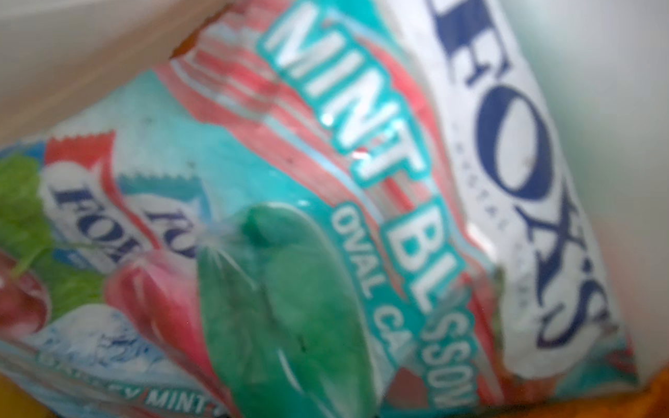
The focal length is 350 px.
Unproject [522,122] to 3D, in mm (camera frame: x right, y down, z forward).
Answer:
(34, -14, 68)

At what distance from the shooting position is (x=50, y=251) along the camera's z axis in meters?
0.067

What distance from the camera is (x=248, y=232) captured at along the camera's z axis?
0.213ft

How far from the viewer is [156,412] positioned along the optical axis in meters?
0.080

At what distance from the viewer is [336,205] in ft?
0.207

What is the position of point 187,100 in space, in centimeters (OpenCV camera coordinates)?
(-2.8, -1.9, 6.3)

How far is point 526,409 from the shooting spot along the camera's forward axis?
0.093 meters

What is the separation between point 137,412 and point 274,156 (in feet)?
0.236

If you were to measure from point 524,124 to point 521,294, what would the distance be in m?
0.031

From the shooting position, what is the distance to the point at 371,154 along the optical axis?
0.202 ft

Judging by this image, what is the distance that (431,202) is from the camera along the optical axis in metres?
0.065

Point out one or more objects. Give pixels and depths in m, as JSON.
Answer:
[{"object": "teal packet", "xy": [342, 157], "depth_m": 0.061}]

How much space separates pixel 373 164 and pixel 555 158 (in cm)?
3.8

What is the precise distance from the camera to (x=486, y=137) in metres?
0.066

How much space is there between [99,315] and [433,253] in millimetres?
72
